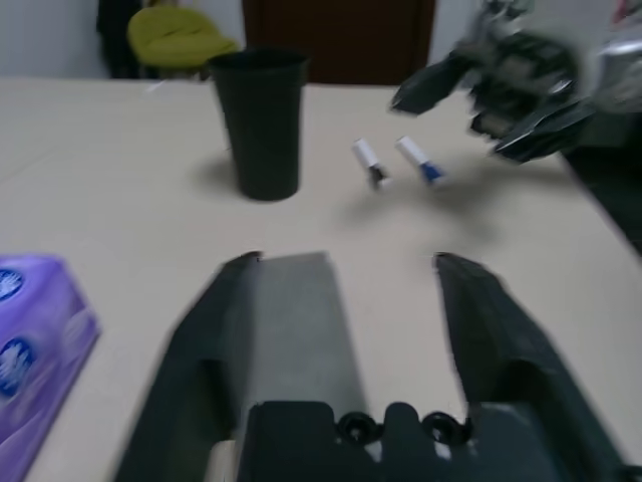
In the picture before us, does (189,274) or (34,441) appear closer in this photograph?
(34,441)

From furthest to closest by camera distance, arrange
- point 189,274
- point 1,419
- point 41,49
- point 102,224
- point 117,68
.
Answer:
point 117,68
point 41,49
point 102,224
point 189,274
point 1,419

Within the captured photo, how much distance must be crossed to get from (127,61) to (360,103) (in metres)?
1.820

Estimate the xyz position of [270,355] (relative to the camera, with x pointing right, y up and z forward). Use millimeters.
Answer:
(-25, -57, 196)

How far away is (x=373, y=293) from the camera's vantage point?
0.266m

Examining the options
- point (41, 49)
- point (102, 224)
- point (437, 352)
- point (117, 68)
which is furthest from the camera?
point (117, 68)

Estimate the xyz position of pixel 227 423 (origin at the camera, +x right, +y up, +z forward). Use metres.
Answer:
(-0.020, -0.039, 0.085)

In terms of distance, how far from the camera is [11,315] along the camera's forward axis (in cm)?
17.4

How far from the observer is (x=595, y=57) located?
0.259m

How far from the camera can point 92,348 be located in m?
0.231

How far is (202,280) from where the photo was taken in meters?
0.279

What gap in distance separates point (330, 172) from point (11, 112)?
0.509 m

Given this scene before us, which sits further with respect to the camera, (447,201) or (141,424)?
(447,201)

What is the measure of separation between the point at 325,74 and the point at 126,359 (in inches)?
62.71

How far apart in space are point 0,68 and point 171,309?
1.712m

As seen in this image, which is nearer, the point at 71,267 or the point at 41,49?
the point at 71,267

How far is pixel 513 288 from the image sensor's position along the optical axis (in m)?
0.267

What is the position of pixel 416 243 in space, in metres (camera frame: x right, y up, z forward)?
(0.075, -0.002, 0.310)

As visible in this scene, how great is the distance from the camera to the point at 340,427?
0.199 feet

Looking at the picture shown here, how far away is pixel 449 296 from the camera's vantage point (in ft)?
0.358

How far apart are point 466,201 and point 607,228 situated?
11.1cm

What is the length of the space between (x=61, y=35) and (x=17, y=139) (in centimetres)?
156.3

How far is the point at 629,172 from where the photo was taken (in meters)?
2.062
